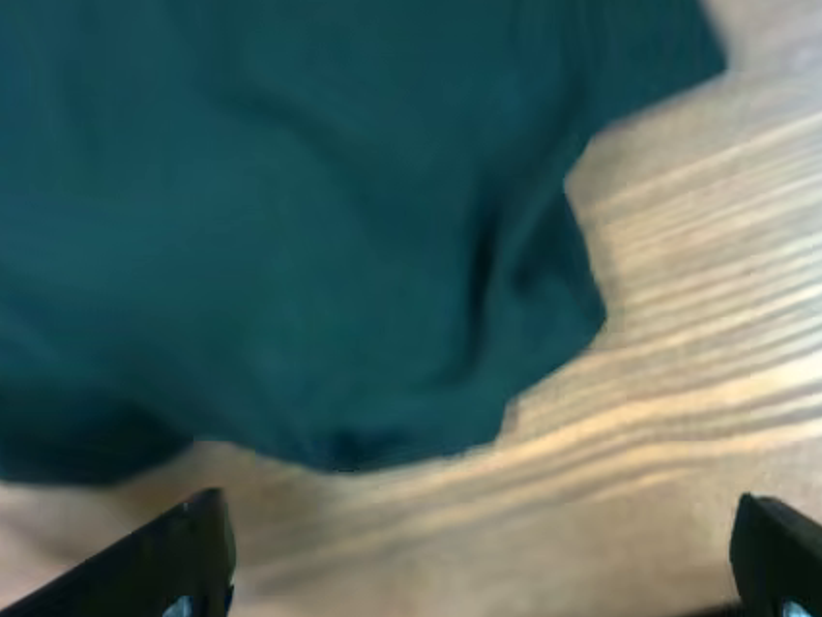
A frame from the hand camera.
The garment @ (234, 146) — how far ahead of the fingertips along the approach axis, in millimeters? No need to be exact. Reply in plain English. The forward offset of the garment from the gripper's fingertips along the gripper's pointing direction is 252 millimetres.
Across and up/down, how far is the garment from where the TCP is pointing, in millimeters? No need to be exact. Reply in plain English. The gripper is lined up with the garment once it moves 137 millimetres to the left and 6 millimetres up.
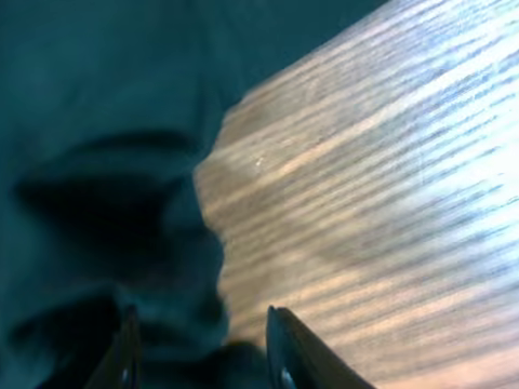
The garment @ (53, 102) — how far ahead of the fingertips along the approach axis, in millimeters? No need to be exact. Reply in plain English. The forward offset of the garment from the gripper's fingertips along the gripper's pointing direction is 59 millimetres.
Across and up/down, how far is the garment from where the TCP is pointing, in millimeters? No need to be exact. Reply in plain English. The gripper is lined up with the garment once it moves 58 millimetres to the left and 48 millimetres up.
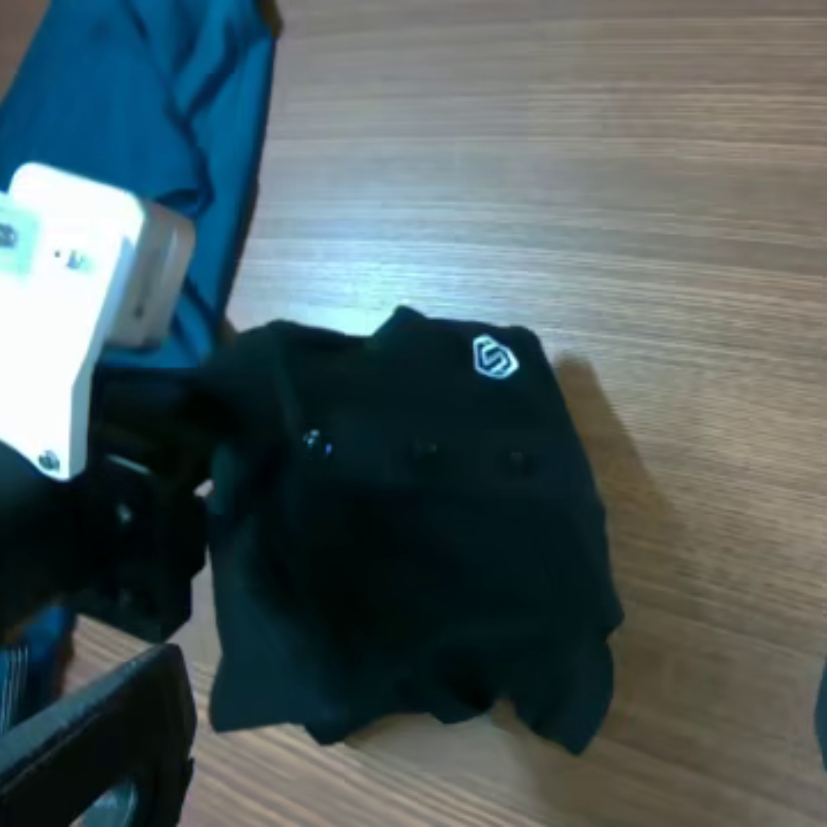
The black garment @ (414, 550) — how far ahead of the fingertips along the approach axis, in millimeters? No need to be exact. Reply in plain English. The forward offset of the black garment @ (414, 550) from the gripper's fingertips along the gripper's pointing direction is 165 millimetres.
